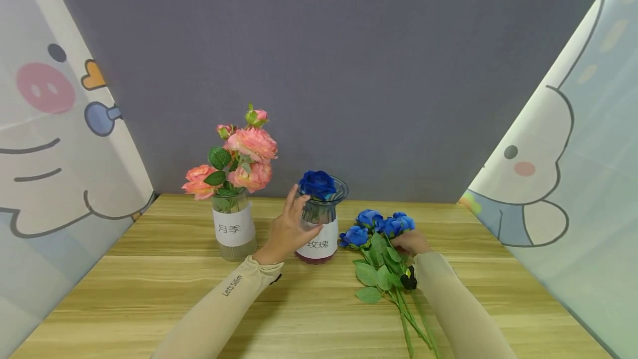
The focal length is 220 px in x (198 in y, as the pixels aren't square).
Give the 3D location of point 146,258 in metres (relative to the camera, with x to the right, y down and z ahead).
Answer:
(-0.381, 0.192, 0.491)

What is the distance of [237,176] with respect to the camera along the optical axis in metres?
0.373

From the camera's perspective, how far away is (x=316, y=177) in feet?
1.335

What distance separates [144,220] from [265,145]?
0.479 meters

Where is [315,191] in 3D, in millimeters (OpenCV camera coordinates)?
(-10, 24, 395)

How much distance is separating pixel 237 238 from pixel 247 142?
0.827 feet

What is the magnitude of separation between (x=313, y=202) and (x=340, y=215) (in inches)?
10.92

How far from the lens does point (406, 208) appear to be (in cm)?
75.1

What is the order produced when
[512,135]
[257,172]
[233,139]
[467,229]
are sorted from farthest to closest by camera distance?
[467,229] > [512,135] > [257,172] > [233,139]

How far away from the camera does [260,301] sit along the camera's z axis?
17.58 inches

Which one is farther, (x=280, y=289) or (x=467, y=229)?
(x=467, y=229)

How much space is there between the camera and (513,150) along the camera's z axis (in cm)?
61.7

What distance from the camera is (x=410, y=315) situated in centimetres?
44.0

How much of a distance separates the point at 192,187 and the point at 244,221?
0.445 feet

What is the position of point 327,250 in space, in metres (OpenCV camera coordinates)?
(0.014, 0.171, 0.488)

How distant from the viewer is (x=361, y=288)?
47.9 cm

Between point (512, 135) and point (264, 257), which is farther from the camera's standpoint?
point (512, 135)

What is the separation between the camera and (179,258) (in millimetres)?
500

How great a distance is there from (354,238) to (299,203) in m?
0.232

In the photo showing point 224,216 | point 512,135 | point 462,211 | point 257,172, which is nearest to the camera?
point 257,172

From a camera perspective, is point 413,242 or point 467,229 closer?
point 413,242

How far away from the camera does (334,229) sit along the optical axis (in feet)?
1.580

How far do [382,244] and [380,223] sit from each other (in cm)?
6.1
